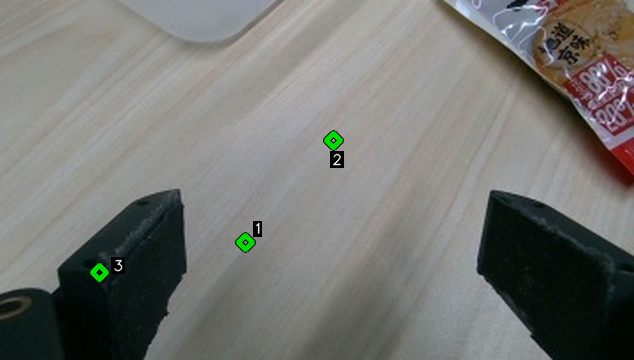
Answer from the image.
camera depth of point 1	128mm
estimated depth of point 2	152mm
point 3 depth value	59mm
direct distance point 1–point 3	70mm
